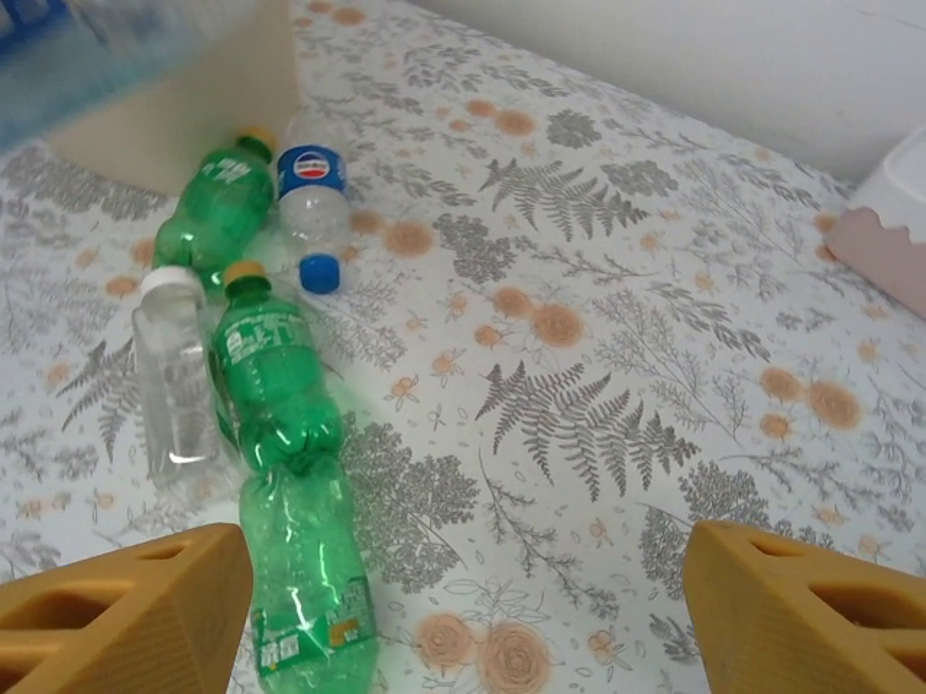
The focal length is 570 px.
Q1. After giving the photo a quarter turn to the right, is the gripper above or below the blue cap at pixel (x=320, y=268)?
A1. Below.

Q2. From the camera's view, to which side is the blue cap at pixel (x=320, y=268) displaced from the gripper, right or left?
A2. Left.

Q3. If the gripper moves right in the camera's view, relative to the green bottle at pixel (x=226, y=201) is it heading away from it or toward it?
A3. Away from it.

